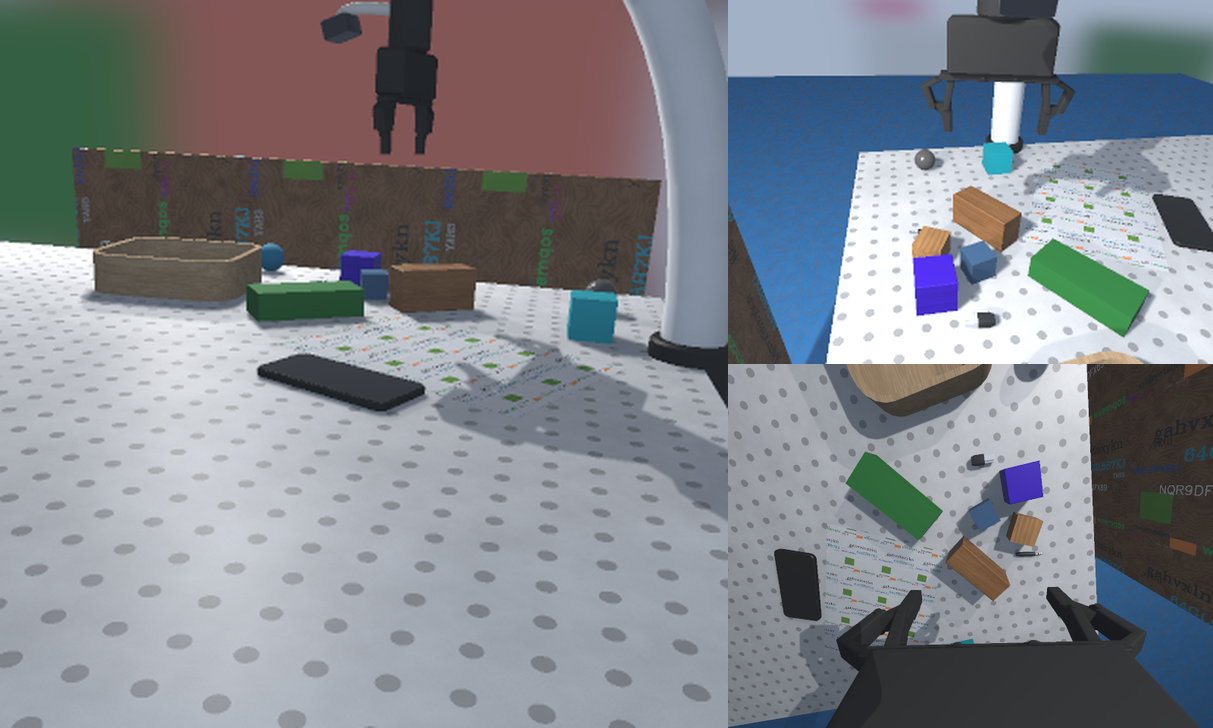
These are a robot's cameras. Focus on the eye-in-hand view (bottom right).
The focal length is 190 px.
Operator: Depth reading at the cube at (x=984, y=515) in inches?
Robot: 11.4 inches
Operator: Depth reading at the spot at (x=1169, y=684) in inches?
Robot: 64.2 inches
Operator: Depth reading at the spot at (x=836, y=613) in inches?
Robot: 15.3 inches
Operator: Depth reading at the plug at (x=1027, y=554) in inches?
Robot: 13.3 inches
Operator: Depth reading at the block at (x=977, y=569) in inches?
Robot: 11.7 inches
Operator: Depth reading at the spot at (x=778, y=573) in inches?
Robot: 13.9 inches
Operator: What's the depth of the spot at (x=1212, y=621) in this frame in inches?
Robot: 18.0 inches
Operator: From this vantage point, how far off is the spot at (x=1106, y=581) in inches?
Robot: 52.3 inches
